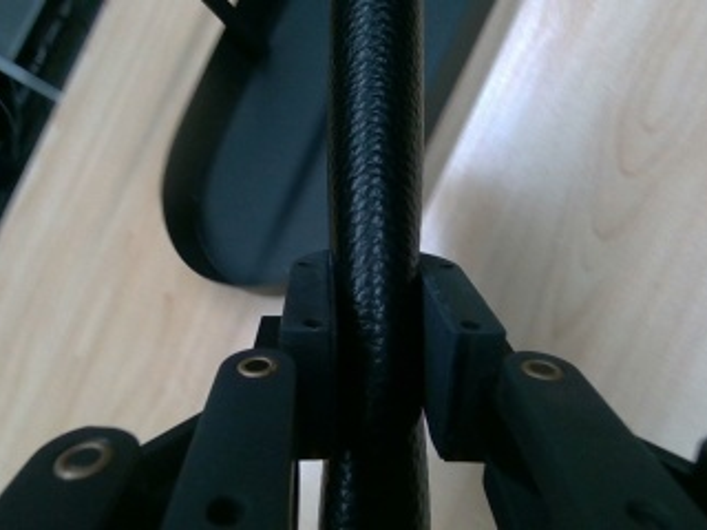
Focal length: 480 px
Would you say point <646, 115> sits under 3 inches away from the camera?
No
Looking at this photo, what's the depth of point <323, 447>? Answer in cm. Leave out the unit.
8.2
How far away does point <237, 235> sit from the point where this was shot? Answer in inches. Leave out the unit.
11.7
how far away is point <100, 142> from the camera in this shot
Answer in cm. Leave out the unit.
38.3
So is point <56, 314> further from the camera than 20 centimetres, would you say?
Yes
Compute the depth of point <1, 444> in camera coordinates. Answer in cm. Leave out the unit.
35.0
